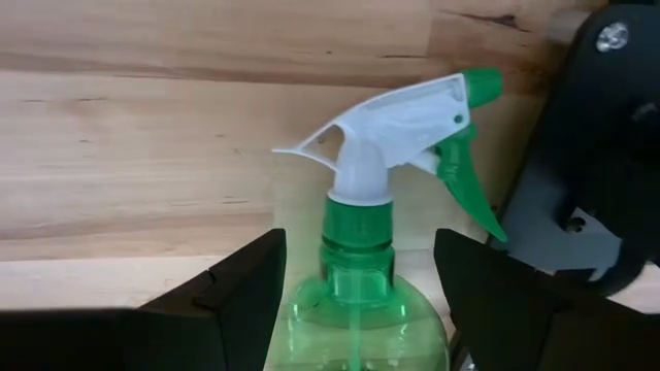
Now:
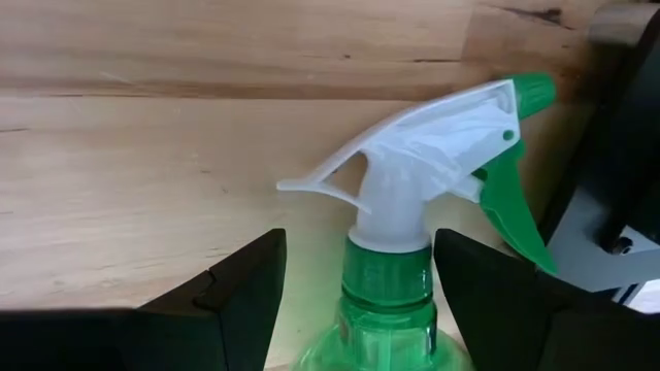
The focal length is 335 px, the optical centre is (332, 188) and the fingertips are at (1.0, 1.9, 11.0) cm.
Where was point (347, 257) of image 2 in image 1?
[326, 210]
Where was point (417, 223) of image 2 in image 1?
[382, 184]
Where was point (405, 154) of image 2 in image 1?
[371, 130]
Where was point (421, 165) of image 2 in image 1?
[384, 139]
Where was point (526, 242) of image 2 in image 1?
[473, 209]
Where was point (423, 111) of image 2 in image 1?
[385, 97]
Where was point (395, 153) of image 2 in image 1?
[363, 129]
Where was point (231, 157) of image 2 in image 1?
[242, 126]
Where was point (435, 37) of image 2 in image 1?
[402, 38]
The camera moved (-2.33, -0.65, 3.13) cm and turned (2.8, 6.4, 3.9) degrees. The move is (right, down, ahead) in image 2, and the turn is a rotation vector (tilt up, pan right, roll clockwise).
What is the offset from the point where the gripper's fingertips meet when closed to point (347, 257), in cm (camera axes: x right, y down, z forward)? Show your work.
Same point in image 1: (326, 210)
Lens distortion: small
With the camera's turn undone = (326, 210) rotated by (-2.8, -6.4, -3.9) degrees = (290, 228)
Shift in x = 290 - 347 = -57 px
Pixels from centre = 290 - 332 = -42 px
Depth = (focal length · move right - pixels from centre · move ahead) / shift = (335 · (-2.33) - (-42) · 3.13) / (-57) = (-780.55 - (-131.46)) / (-57) = -649.09 / (-57) = 11.4 cm
Right of the camera = (x - centre x) · depth / focal length = (347 - 332) · 11.4 / 335 = 0.5 cm
Down from the camera = (y - centre y) · depth / focal length = (257 - 188) · 11.4 / 335 = 2.3 cm
Offset = (right, down, depth) - fingertips = (0.5, 2.3, 11.4) - (1.0, 1.9, 11.0) = (-0.5, 0.4, 0.4) cm
Between the fingers? yes
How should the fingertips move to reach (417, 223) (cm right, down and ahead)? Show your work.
Same point in image 1: (382, 184)
Lens distortion: small
With the camera's turn undone = (382, 184) rotated by (-2.8, -6.4, -3.9) degrees = (344, 198)
Shift in x = 344 - 417 = -73 px
Pixels from centre = 344 - 332 = 12 px
Depth = (focal length · move right - pixels from centre · move ahead) / shift = (335 · (-2.33) - 12 · 3.13) / (-73) = (-780.55 - 37.56) / (-73) = -818.11 / (-73) = 11.2 cm
Right of the camera = (x - centre x) · depth / focal length = (417 - 332) · 11.2 / 335 = 2.8 cm
Down from the camera = (y - centre y) · depth / focal length = (223 - 188) · 11.2 / 335 = 1.2 cm
Offset = (right, down, depth) - fingertips = (2.8, 1.2, 11.2) - (1.0, 1.9, 11.0) = (1.8, -0.7, 0.2) cm
Between the fingers? yes
